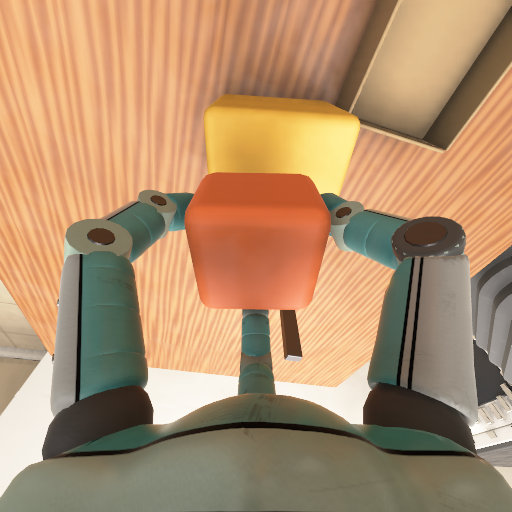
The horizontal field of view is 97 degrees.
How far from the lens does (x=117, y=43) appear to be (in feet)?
0.653

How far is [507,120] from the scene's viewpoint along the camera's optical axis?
23.7 cm

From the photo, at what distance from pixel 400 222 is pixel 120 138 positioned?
0.942ft

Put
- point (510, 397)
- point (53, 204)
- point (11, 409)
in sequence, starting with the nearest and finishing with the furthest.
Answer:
1. point (53, 204)
2. point (510, 397)
3. point (11, 409)

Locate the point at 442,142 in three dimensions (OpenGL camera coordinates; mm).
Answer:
(178, 108, -215)

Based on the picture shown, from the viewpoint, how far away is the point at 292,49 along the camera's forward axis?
20.2cm

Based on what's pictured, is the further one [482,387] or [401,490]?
[482,387]

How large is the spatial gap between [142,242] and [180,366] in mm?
618

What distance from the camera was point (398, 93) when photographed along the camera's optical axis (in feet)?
0.697

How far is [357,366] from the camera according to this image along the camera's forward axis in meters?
0.601

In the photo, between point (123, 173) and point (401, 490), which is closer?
point (401, 490)

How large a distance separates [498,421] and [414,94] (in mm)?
1602

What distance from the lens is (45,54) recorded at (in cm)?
20.4

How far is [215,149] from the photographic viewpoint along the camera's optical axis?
16.2cm

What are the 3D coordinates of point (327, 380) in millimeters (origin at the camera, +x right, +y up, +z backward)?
(209, -364, -658)

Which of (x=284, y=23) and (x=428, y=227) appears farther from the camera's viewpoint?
(x=284, y=23)

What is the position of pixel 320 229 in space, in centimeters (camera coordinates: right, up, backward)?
(2.5, 1.0, -8.6)

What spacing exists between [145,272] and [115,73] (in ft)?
0.870

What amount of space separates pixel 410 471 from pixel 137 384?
53 millimetres

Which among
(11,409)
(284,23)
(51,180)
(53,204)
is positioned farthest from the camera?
(11,409)

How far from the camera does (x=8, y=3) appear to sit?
184 millimetres

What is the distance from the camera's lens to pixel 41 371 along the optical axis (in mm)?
1490

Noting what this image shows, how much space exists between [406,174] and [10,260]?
0.592 m
